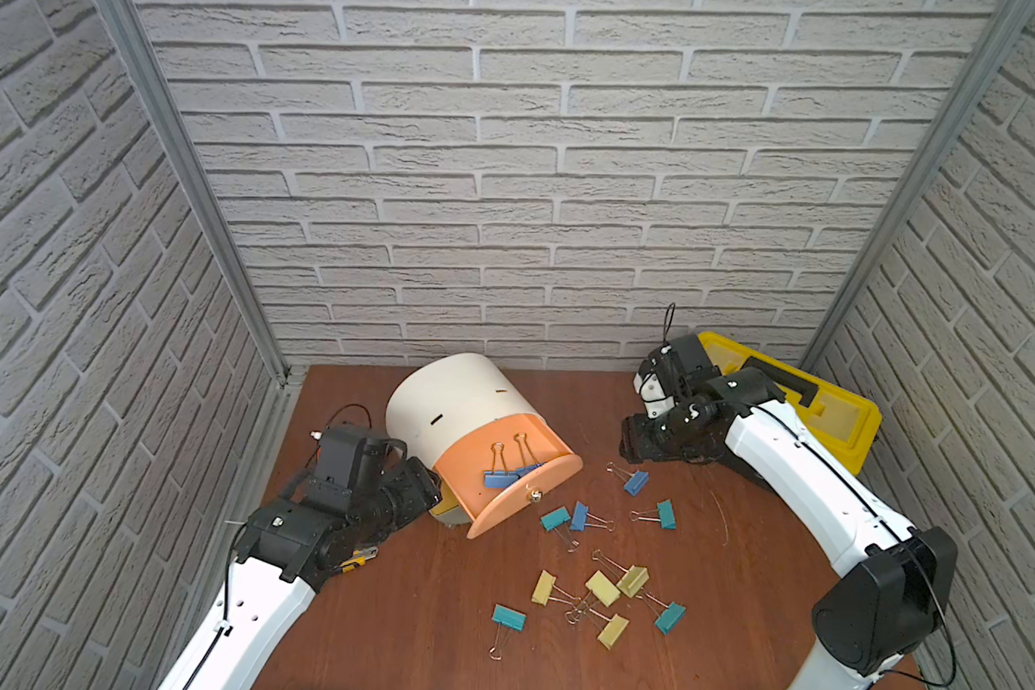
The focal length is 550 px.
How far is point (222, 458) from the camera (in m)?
1.047
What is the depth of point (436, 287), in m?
1.106
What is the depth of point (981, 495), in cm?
78.9
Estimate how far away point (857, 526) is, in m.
0.479
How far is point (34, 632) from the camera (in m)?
0.631
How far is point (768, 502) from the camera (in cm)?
102.6
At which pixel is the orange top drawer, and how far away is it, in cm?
(464, 470), 84.3 cm
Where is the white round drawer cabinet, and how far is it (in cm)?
(448, 396), 90.3 cm
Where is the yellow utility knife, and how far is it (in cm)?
(360, 557), 93.5 cm
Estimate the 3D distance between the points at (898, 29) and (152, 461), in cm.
124.4
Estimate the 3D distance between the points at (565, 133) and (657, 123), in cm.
14.3
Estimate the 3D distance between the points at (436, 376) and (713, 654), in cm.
62.2
